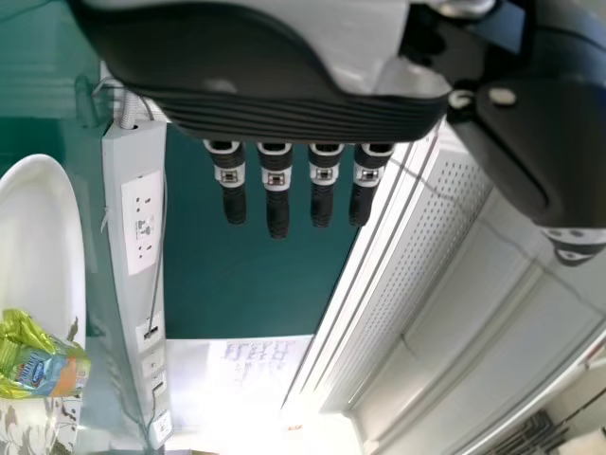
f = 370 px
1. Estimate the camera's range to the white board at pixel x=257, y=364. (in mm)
I'd say 1045 millimetres.
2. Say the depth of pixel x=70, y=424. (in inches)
I'd say 10.9 inches.
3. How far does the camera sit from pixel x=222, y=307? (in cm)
I'd say 83.6 centimetres.
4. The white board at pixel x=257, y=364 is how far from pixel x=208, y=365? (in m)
Estimated: 0.149 metres.
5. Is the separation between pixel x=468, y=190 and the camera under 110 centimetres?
yes
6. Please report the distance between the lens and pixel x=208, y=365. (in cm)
I'd estimate 97.8 centimetres.
